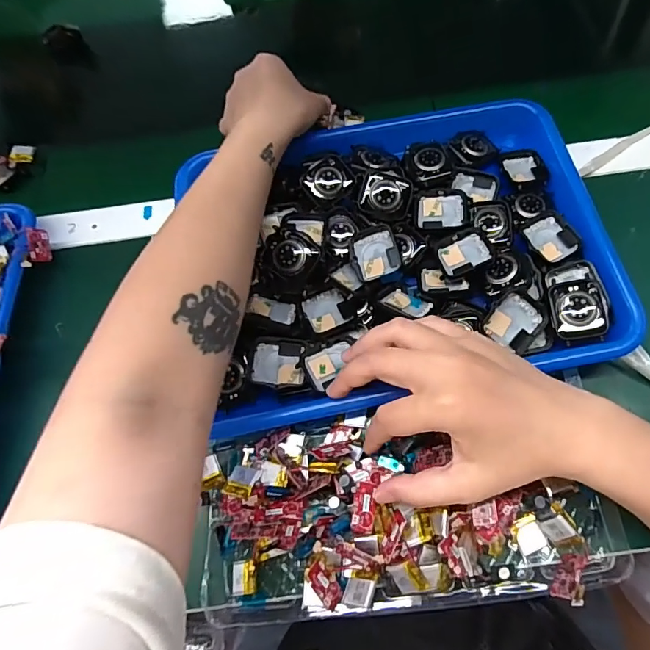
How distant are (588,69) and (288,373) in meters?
1.94

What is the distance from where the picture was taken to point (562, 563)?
0.887ft

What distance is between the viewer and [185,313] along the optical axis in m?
0.24

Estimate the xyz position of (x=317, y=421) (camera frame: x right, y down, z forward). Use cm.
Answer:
(-0.2, 6.6, 32.7)

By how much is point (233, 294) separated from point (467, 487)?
16.9cm

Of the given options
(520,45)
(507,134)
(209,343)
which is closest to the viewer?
(209,343)

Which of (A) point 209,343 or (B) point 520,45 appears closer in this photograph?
(A) point 209,343

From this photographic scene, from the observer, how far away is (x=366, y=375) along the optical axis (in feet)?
0.90

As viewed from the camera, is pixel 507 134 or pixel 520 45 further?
pixel 520 45

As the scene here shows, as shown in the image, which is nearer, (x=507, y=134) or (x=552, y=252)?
(x=552, y=252)

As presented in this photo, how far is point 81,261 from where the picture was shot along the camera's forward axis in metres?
0.45

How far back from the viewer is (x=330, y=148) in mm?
390

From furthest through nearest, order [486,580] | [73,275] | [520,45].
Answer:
[520,45]
[73,275]
[486,580]

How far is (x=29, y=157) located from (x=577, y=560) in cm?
60.0

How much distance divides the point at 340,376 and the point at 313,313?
70 mm

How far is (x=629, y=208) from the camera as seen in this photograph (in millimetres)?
354

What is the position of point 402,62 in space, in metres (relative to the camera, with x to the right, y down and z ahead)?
(0.362, -1.203, 1.990)

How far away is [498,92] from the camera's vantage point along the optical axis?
1.93 metres

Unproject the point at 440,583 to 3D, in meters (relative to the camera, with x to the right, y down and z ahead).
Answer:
(0.073, 0.157, 0.280)

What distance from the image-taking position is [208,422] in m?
0.25

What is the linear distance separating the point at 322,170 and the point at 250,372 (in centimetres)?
17.1

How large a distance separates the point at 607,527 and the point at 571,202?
0.23 m

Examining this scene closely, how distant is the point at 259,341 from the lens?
0.33 meters
